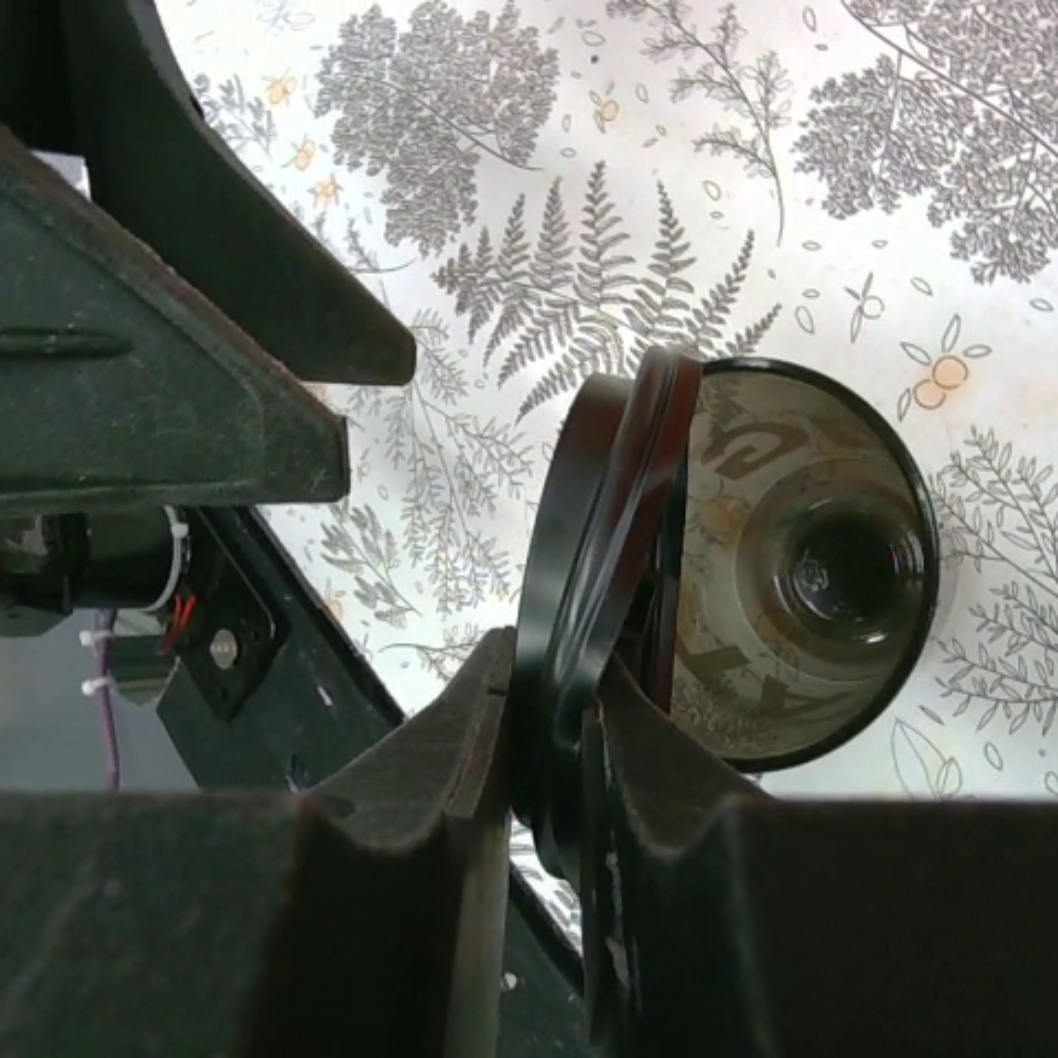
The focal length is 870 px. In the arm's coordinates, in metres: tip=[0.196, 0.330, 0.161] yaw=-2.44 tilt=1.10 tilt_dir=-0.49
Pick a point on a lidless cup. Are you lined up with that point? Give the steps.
Lidless cup: at (810, 563)
Spot straight below the gripper: (814, 642)
Gap right in the image ≈ -0.003 m
Gap up in the image ≈ 0.023 m
Image right, in the arm's axes = (cos(yaw), sin(yaw)) = (cos(-2.44), sin(-2.44)) = (-0.764, -0.645)
Image up, in the arm's axes = (-sin(yaw), cos(yaw)) = (0.645, -0.764)
Move = gap right × image right + gap up × image up = -0.003 × (-0.764, -0.645) + 0.023 × (0.645, -0.764) = (0.017, -0.016) m
Goal = tip + move = (0.196, 0.330) + (0.017, -0.016) = (0.213, 0.314) m
Distance to move = √(0.017² + (-0.016)²) = 0.023 m
Lined up (within 0.02 m)? 0.023 ≥ 0.02, so no
